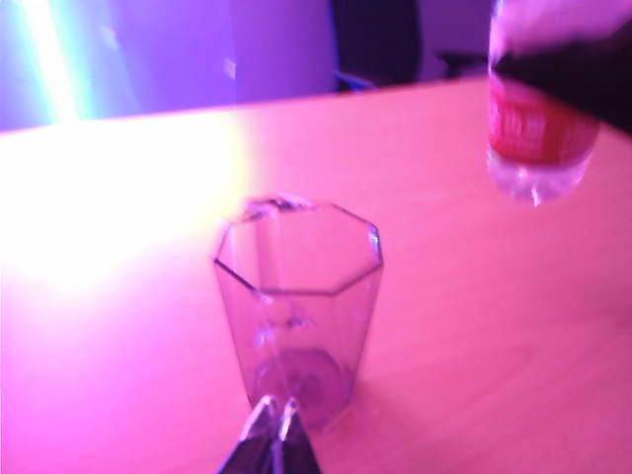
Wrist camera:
The distance from the camera to pixel [265, 434] is 8.4 cm.
The depth of pixel [466, 204] is 46.9 cm.
Looking through the camera, pixel [490, 394] is about 27.1 cm away.
From the lens, pixel [208, 453] is about 23.6 cm away.
As the crow flies, pixel [490, 394] to pixel [265, 434] is 22.4 cm.
The estimated depth of pixel [450, 120] from the camera is 69.8 cm.
Seen from the camera, pixel [51, 248] lies at a depth of 39.2 cm.
